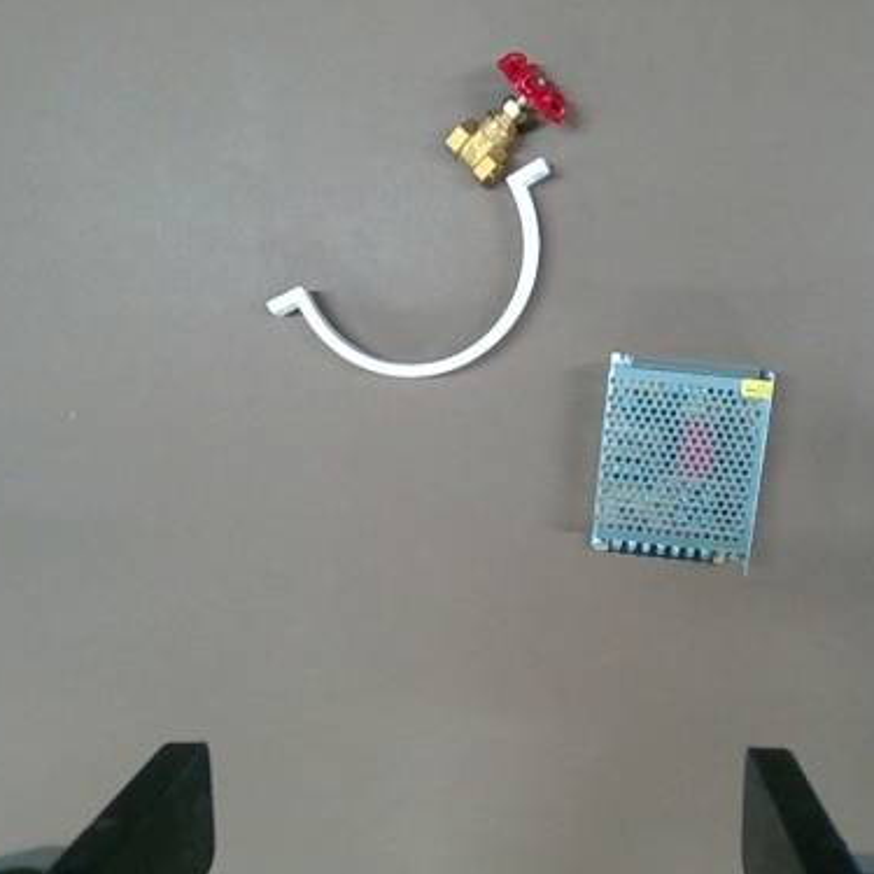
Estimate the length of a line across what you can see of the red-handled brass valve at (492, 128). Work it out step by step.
Actual size ≈ 6.8 cm
Opposite edges: (461, 160), (542, 79)
Apparent size = √((542 - 461)² + (160 - 79)²) = 115 px
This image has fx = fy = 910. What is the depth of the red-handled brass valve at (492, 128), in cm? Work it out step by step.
Depth = focal length × actual size / apparent size = 910 × 6.8 / 115 = 53.8 cm
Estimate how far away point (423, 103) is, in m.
0.571
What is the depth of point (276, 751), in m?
0.652
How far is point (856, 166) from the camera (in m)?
0.559
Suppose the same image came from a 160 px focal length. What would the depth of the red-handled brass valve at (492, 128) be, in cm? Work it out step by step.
Depth = focal length × actual size / apparent size = 160 × 6.8 / 115 = 9.5 cm
